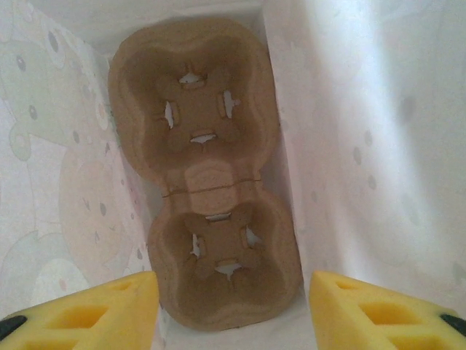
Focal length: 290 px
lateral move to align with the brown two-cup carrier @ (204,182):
left: 0.020 m
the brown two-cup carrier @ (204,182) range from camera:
0.199 m
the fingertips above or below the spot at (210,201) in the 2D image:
below
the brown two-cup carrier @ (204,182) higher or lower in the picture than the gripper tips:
higher
